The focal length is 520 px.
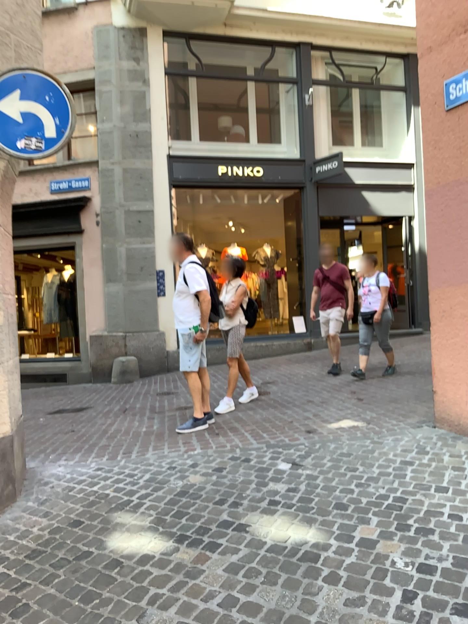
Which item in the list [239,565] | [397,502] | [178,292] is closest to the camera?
[239,565]

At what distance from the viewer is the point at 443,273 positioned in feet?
12.7

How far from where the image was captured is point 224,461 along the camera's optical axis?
3.70 meters

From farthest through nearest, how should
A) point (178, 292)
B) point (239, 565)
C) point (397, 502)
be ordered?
point (178, 292), point (397, 502), point (239, 565)

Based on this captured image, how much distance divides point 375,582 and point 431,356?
7.30 ft

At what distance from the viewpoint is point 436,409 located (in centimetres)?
404

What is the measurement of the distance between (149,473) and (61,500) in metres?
0.60

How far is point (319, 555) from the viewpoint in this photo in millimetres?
2428

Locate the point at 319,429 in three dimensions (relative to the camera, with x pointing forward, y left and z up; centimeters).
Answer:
(424, -68, -96)

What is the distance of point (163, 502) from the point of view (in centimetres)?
312

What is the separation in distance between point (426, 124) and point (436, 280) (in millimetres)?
1158

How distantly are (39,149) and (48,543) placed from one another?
90.6 inches

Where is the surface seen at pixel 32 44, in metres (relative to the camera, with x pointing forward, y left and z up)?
(3.77, 1.46, 1.92)

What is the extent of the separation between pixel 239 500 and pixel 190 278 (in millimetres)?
2210

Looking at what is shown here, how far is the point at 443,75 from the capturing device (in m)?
3.78

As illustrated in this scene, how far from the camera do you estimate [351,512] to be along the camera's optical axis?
2793 millimetres

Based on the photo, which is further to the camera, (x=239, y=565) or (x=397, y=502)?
(x=397, y=502)

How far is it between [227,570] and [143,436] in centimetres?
220

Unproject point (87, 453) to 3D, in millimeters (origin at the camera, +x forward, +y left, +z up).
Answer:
(4145, 1165, -1134)

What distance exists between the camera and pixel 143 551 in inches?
103

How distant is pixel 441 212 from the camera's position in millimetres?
3893
